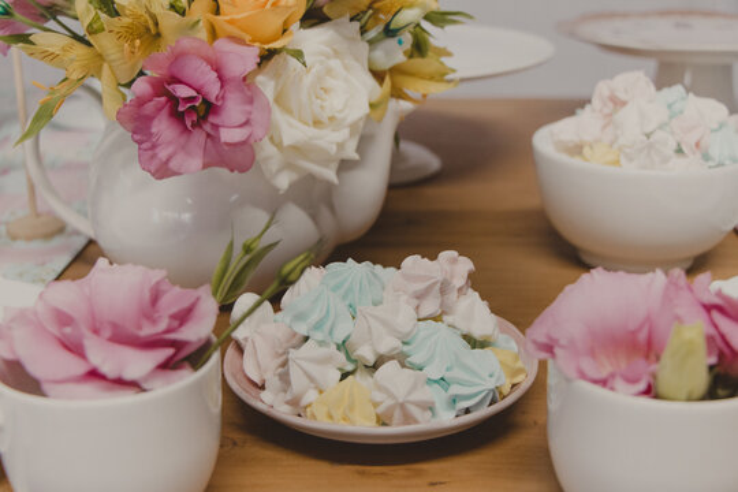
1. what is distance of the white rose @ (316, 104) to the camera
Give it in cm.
82.6
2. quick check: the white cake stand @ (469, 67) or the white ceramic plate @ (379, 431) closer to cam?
white ceramic plate
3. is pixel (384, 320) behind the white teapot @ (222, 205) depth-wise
no
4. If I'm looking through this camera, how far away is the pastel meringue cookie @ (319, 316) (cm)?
74.6
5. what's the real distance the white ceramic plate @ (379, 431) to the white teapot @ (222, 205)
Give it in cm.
21.1
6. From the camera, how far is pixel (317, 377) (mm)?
730
